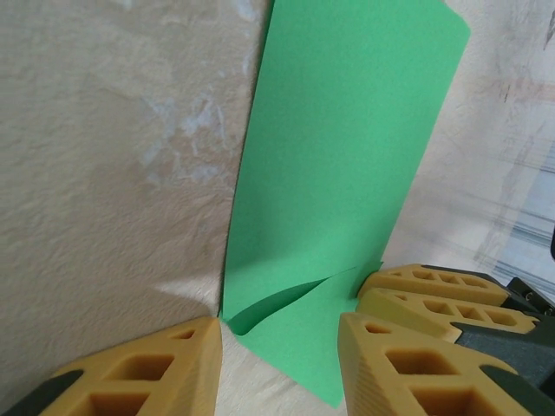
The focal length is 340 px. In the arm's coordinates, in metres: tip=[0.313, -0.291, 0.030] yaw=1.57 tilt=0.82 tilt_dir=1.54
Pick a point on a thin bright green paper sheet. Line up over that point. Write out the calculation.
Thin bright green paper sheet: pixel (357, 73)
Going straight down, the gripper lands at: (245, 306)
Error right in the image ≈ 0.043 m
Error up in the image ≈ 0.063 m
Image right, in the arm's axes = (cos(yaw), sin(yaw)) = (cos(1.57), sin(1.57)) = (0.001, 1.000)
Image up, in the arm's axes = (-sin(yaw), cos(yaw)) = (-1.000, 0.001)
Move = error right × image right + error up × image up = 0.043 × (0.001, 1.000) + 0.063 × (-1.000, 0.001) = (-0.063, 0.043) m
Target = tip + move = (0.313, -0.291) + (-0.063, 0.043) = (0.250, -0.248) m
Length of the move = √((-0.063)² + 0.043²) = 0.076 m
Lined up before the move (within 0.02 m)? 0.076 ≥ 0.02, so no
